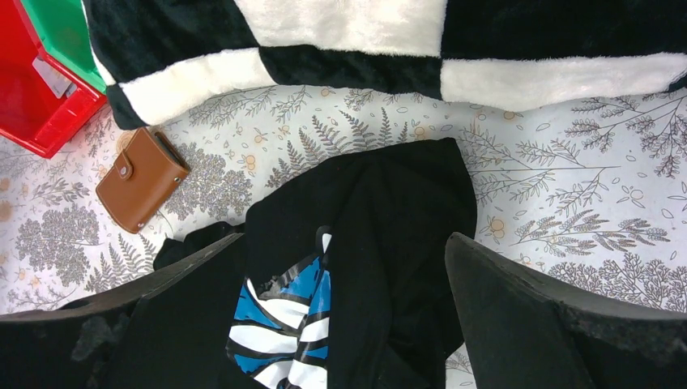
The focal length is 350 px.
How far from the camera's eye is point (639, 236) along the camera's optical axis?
272 mm

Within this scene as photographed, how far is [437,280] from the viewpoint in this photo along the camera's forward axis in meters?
0.29

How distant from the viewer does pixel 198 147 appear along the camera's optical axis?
403 millimetres

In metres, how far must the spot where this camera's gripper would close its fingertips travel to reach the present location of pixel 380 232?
0.14

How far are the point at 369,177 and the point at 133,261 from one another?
0.32 m

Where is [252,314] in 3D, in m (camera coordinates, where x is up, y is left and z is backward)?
(-0.110, 0.090, -0.331)

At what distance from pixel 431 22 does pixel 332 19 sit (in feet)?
0.22

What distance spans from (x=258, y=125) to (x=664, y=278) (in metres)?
0.39

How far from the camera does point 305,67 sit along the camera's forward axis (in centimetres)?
27.9

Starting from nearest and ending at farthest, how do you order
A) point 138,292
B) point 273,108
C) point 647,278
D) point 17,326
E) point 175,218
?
point 17,326 → point 138,292 → point 647,278 → point 273,108 → point 175,218

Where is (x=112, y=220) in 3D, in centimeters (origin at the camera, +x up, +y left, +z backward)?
(-2.7, 29.4, -43.5)

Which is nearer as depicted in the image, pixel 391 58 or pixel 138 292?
pixel 138 292

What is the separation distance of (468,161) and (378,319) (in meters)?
0.16

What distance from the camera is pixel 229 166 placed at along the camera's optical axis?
1.272 feet

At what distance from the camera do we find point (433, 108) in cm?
32.6

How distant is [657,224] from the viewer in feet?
0.88

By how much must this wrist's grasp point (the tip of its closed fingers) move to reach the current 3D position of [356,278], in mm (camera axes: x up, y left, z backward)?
(-46, -9, -134)

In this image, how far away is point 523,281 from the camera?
8.9cm

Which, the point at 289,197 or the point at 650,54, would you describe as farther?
the point at 289,197

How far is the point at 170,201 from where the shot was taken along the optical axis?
40.9 cm

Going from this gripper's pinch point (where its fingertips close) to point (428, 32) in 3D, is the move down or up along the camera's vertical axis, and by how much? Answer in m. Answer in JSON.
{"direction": "up", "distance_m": 0.124}

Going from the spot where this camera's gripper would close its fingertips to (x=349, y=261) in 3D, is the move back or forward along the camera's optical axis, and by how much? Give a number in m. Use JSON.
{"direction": "forward", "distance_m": 0.139}

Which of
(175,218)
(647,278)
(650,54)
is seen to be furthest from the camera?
(175,218)

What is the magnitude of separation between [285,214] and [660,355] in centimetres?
28.3

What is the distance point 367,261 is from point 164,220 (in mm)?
264

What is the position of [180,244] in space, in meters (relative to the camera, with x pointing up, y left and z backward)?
(-0.047, 0.169, -0.355)
